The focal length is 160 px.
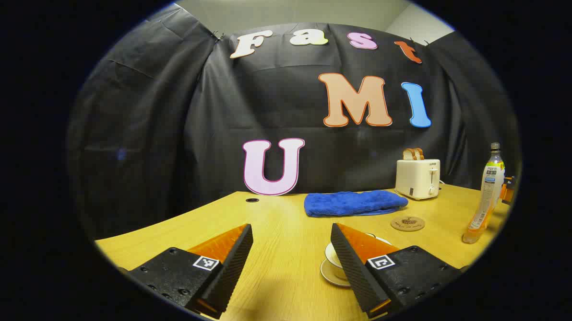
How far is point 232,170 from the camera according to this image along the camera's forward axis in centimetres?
77.6

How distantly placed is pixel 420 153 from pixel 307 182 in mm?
564

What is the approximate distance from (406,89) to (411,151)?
1.555ft

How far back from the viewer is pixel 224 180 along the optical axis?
30.59 inches

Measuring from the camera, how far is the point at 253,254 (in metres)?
0.215

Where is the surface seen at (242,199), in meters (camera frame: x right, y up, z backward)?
(-0.183, -0.182, -0.603)

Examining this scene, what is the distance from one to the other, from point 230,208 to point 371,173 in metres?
0.664

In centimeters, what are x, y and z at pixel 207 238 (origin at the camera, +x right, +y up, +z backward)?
(-16.4, -18.2, -24.8)

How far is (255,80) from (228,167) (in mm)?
583

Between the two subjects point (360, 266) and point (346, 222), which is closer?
point (360, 266)

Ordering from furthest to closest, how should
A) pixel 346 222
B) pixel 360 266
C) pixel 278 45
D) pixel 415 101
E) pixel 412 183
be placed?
1. pixel 278 45
2. pixel 415 101
3. pixel 412 183
4. pixel 346 222
5. pixel 360 266

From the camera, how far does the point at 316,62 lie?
0.676 m

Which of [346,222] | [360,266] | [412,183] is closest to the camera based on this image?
[360,266]

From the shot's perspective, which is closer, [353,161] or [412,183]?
[412,183]

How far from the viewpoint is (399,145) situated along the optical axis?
2.139 ft

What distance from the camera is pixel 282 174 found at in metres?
0.752

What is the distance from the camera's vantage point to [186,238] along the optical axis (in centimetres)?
22.6

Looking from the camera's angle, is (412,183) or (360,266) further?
(412,183)

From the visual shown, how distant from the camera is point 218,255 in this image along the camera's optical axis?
0.076 metres

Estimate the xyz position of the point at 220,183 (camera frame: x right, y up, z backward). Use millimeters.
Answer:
(-354, -139, -762)

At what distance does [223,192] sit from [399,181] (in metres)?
0.897

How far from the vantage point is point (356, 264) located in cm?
6.4

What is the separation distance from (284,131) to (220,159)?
0.380 m
